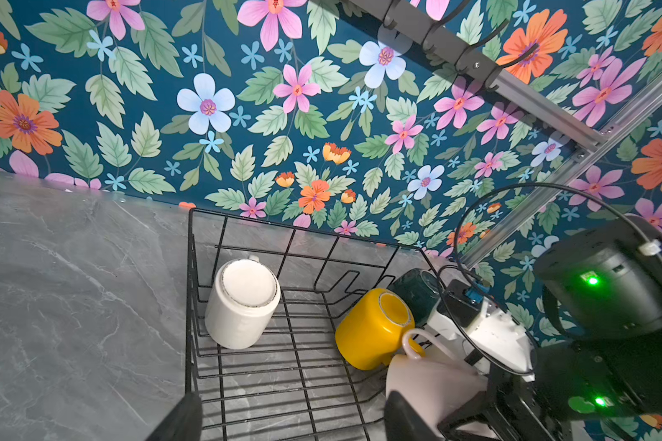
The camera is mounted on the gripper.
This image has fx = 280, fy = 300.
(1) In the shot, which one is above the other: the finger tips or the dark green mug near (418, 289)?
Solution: the dark green mug near (418, 289)
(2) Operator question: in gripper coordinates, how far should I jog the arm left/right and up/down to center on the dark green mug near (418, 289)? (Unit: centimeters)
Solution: right: 19.0 cm and down: 16.7 cm
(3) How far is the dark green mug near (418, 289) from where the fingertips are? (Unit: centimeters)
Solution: around 39.3 cm
